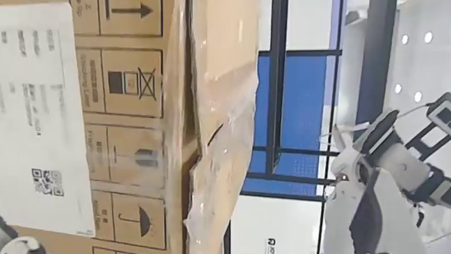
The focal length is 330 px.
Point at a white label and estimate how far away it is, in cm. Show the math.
Position in the image: (22, 113)
Opposite edges: (11, 5), (36, 228)
Span in pixels = √((36 − 11)² + (228 − 5)²) = 224 px
True span ≈ 13.1 cm
Depth = focal length × true span ÷ span in pixels = 330 × 13.1 ÷ 224 = 19.3 cm
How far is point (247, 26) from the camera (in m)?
0.317
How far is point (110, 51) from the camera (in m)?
0.162
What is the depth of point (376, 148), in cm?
38.7
